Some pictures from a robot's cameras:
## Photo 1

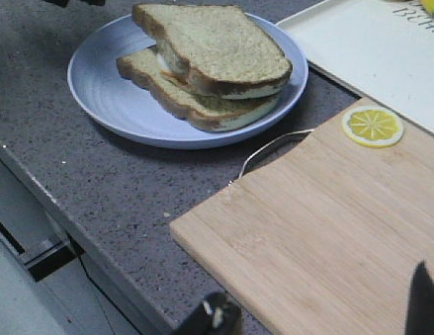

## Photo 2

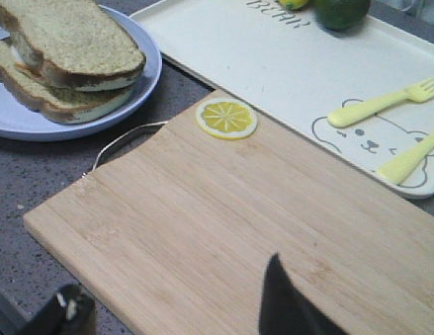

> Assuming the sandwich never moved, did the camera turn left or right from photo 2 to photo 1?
Left
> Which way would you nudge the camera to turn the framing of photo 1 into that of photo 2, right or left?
Right
